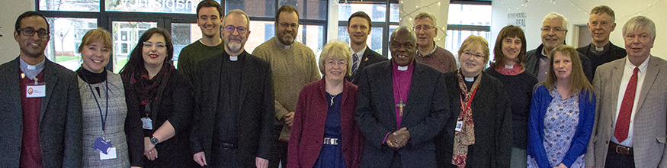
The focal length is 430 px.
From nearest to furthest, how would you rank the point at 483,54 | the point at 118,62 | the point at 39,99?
the point at 39,99 → the point at 483,54 → the point at 118,62

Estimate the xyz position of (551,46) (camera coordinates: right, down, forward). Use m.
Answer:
(1.84, -0.31, 3.62)

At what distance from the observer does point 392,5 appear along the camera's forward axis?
1112 centimetres

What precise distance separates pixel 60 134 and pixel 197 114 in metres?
0.78

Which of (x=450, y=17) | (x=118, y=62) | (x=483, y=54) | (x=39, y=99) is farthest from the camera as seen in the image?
(x=450, y=17)

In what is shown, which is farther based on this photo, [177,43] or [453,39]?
[453,39]

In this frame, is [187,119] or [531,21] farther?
[531,21]

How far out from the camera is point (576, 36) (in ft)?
26.5

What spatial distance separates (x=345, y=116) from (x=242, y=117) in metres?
0.71

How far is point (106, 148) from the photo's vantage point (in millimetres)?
2516

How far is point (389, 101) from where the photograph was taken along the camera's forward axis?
2666 millimetres

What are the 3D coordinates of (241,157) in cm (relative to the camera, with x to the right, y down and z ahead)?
(-62, 50, 291)

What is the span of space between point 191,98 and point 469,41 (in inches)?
75.3

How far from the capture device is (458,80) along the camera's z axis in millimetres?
2891

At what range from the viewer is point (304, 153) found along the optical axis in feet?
9.04

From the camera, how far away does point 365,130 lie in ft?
8.49

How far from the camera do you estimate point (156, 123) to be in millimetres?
2812

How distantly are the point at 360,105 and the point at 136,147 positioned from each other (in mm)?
1416

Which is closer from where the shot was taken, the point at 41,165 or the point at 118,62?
the point at 41,165

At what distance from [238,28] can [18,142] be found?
141cm

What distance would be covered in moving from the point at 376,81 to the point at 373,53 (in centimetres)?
86

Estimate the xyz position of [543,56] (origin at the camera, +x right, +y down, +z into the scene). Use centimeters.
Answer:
(177, -23, 362)

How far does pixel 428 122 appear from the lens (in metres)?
2.62
